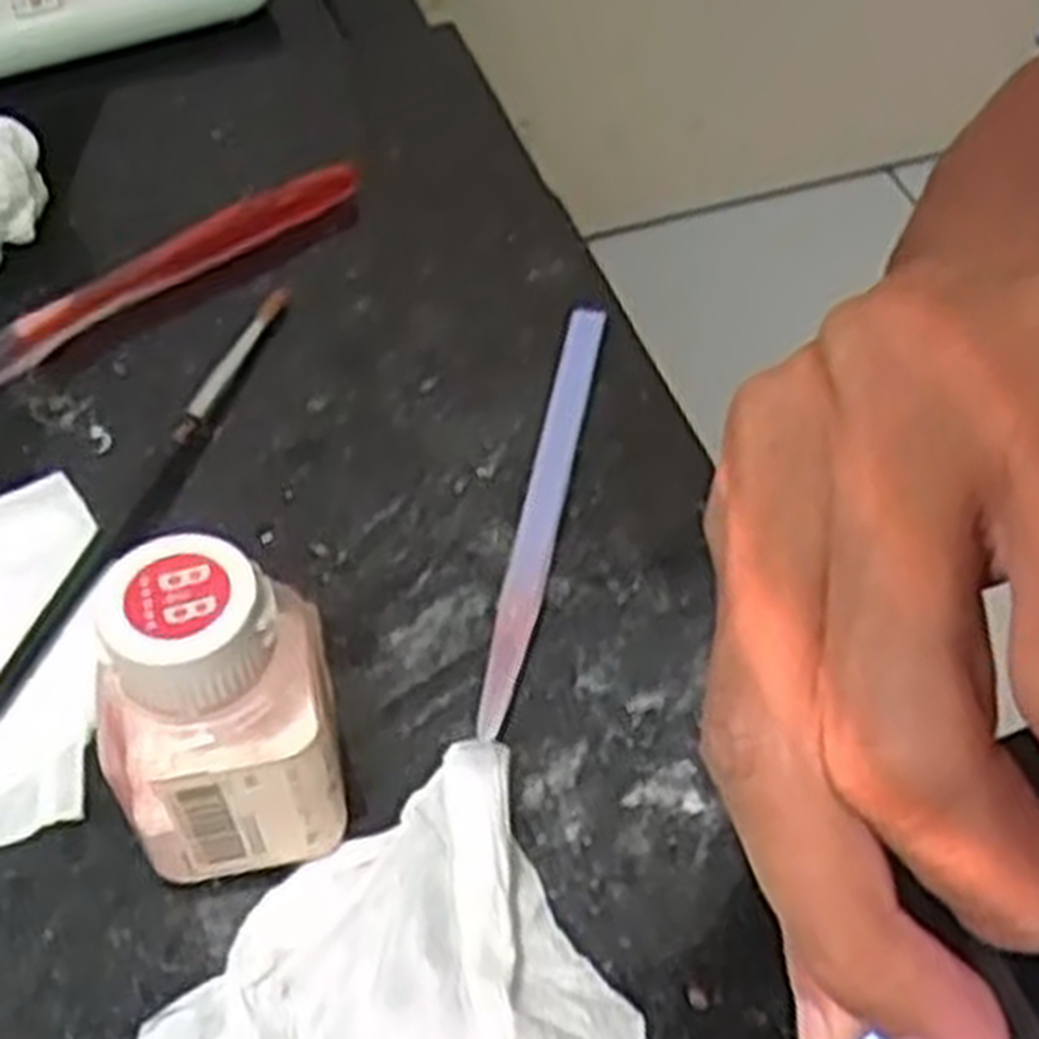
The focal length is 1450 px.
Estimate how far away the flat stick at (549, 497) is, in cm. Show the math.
Endpoints: (595, 307), (485, 741)
Real span: about 11.1 cm
Apparent span = sqrt((595 - 485)^2 + (741 - 307)^2) = 448 px
Depth = focal length * real span / apparent span = 1450 * 11.1 / 448 = 35.9 cm
